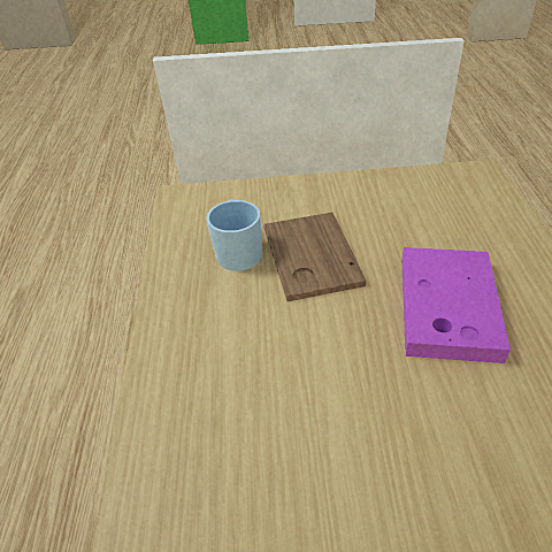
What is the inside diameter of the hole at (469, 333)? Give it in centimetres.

2.3 cm

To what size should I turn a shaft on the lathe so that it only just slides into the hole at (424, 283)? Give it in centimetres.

1.7 cm

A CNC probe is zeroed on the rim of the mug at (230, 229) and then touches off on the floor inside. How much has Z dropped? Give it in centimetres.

7.3 cm

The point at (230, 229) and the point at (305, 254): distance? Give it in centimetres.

12.4 cm

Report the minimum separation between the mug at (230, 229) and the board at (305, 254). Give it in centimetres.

1.4 cm

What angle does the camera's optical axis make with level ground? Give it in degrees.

43°

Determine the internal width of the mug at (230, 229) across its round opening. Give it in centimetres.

6.9 cm

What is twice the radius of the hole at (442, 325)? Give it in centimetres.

2.4 cm

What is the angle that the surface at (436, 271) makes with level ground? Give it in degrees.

0°

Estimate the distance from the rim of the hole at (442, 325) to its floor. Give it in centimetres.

2.2 cm

